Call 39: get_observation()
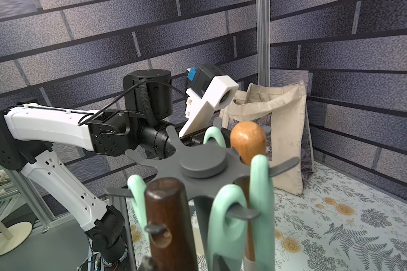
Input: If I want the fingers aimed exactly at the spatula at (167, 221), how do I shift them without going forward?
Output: 0.2 inches to the left and 1.2 inches up, then it's aligned.
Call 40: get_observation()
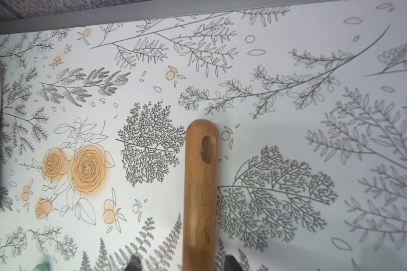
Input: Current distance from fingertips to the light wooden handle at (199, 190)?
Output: Around 1.5 inches, I'd say.
